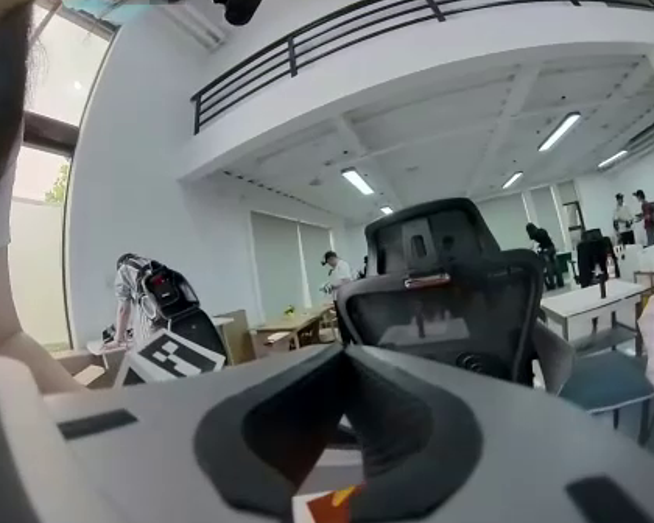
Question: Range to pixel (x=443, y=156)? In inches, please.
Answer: 123.6 in

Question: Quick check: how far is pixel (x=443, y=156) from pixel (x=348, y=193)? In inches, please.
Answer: 71.5 in

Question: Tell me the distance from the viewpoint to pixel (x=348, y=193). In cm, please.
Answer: 423.2 cm

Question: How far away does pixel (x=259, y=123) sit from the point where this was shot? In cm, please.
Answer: 188.7 cm

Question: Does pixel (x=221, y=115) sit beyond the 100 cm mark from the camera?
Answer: Yes

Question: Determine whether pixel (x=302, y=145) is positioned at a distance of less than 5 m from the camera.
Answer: Yes

